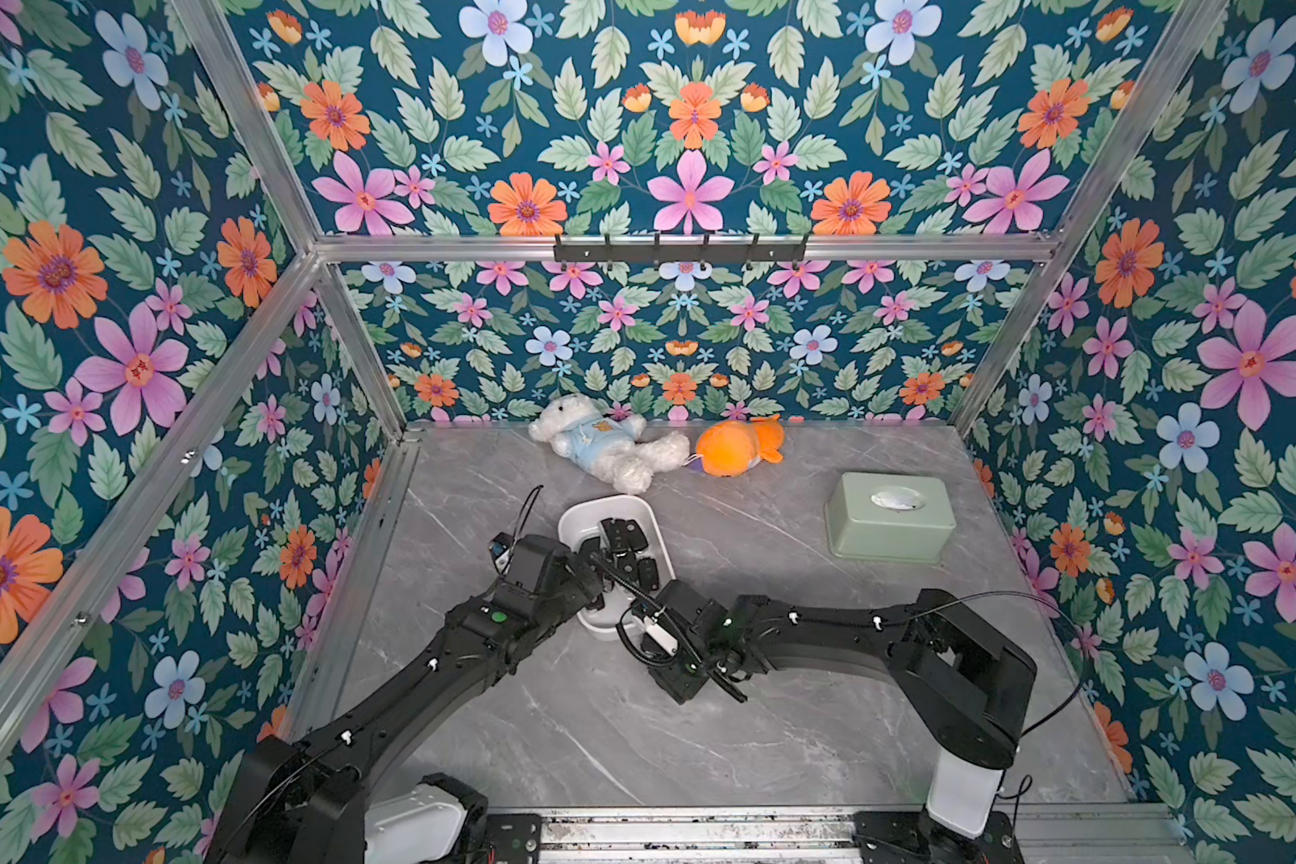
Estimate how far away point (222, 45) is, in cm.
73.2
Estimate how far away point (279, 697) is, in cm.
90.1
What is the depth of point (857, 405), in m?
1.231
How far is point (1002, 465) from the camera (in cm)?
113.2
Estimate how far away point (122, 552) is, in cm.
59.7
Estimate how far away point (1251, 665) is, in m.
0.675
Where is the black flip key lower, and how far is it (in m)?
(622, 537), 1.014 m
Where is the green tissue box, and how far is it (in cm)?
(907, 518), 97.1 cm
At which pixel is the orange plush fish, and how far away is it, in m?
(725, 448), 1.091 m
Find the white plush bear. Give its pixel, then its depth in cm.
(616, 452), 105.3 cm
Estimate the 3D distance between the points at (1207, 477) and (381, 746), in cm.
95.5
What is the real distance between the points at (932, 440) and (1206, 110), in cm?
61.5
